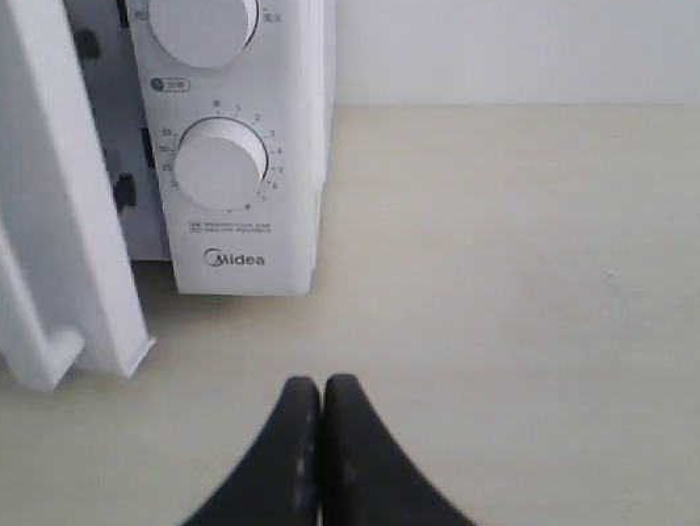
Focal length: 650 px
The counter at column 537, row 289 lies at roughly 0.429 meters from the camera.
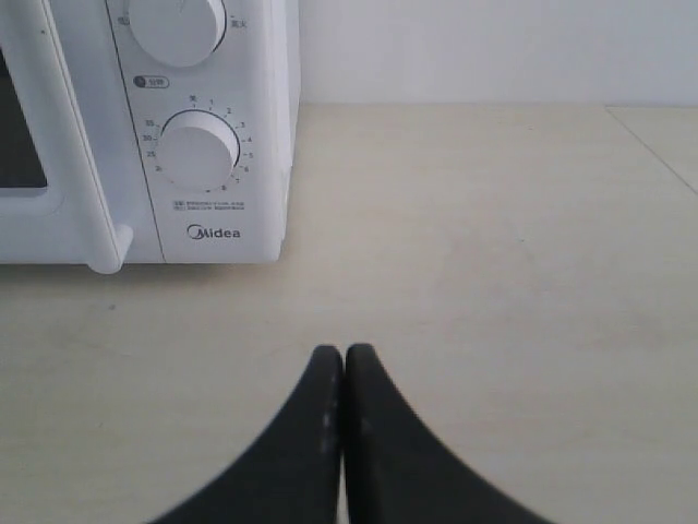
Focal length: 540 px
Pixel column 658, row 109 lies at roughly 0.683 meters from the camera.
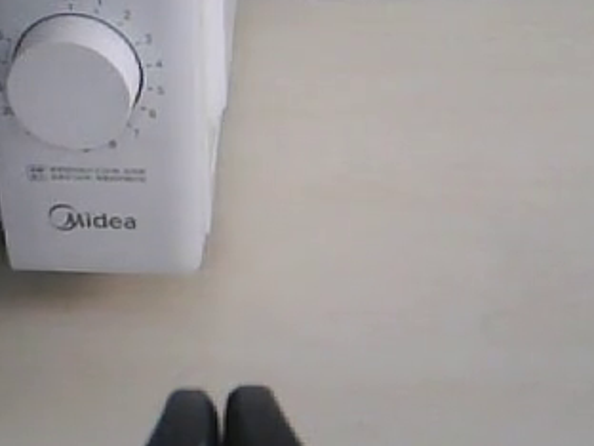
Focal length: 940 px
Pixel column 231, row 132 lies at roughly 0.519 meters from the camera.
